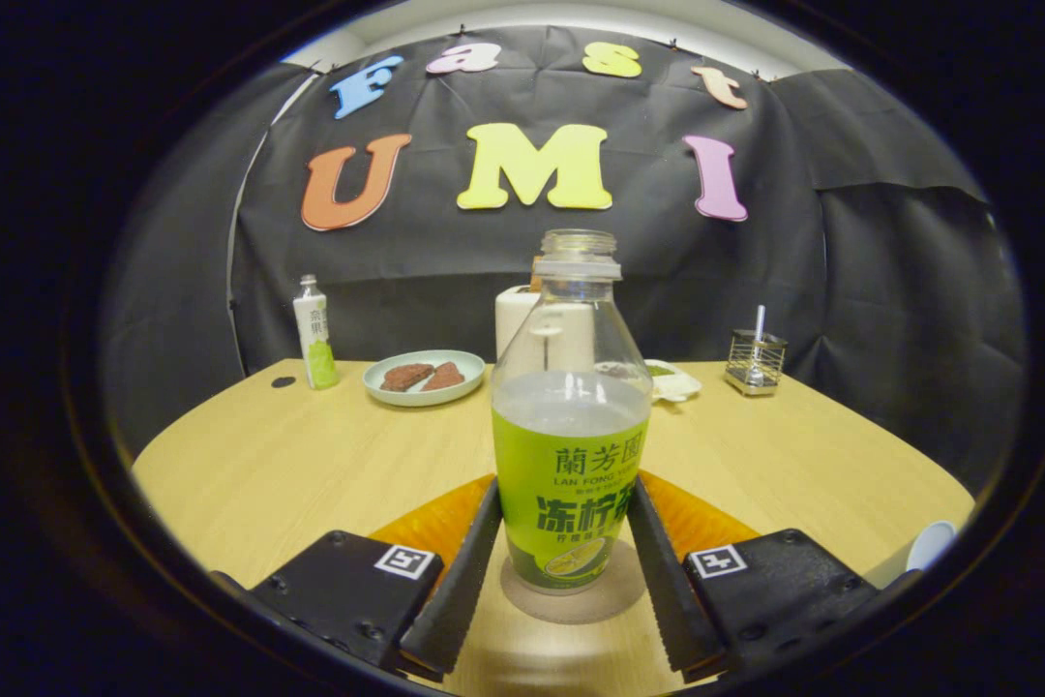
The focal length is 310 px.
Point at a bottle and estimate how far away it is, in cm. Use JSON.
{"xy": [570, 378], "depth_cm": 10.6}
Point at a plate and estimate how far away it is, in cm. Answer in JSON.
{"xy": [470, 364], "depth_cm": 52.9}
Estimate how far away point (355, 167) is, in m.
0.494
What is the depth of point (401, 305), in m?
0.593
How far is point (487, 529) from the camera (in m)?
0.106
